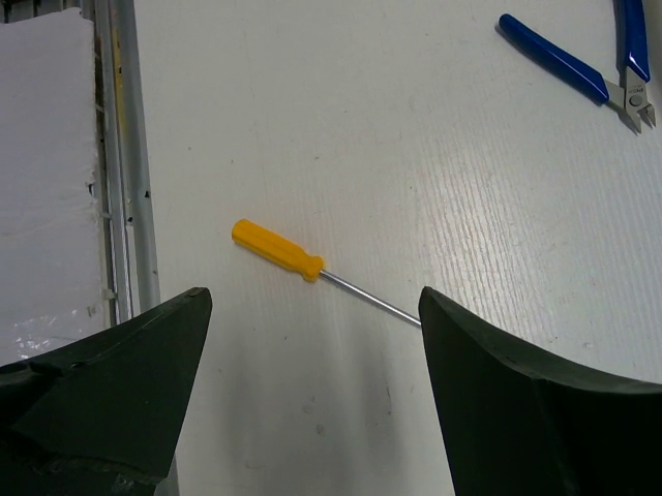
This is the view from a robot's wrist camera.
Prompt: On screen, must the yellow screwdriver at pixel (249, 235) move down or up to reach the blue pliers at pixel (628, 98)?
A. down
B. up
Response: B. up

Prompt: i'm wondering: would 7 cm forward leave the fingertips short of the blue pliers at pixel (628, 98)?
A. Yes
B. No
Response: A. Yes

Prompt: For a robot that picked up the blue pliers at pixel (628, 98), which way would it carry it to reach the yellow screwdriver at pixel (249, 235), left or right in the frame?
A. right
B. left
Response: B. left

